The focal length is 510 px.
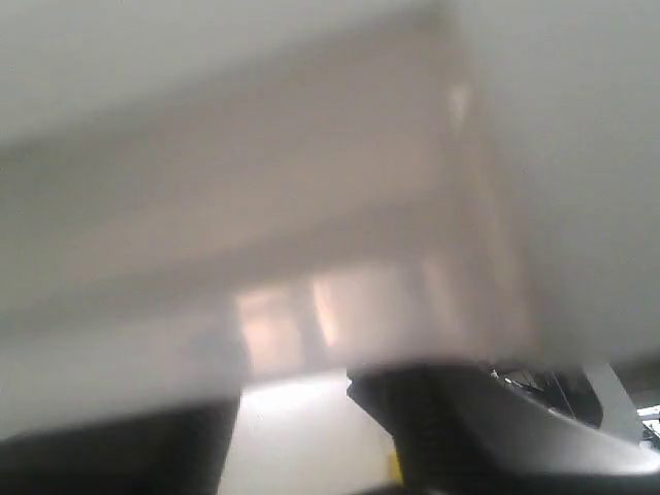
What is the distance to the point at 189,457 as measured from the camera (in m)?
0.069

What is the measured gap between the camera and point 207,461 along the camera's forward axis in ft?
0.272

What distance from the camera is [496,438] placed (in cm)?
6.2

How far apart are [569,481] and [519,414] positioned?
2.0 cm

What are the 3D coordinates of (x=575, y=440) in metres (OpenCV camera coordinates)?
(0.030, 0.026, 0.063)

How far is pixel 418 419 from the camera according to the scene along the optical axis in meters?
0.090

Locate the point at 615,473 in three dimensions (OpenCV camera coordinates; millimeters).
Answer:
(29, 26, 52)

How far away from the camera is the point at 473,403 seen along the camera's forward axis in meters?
0.073

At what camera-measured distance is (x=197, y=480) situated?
7.5 centimetres

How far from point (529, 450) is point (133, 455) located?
0.145ft

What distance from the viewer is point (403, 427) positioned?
3.94 inches

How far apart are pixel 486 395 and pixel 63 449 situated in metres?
0.056

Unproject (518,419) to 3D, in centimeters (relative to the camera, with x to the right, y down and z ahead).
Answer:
(2.6, 2.6, 6.9)

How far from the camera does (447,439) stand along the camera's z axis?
73 mm

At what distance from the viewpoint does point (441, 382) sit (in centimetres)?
8.1
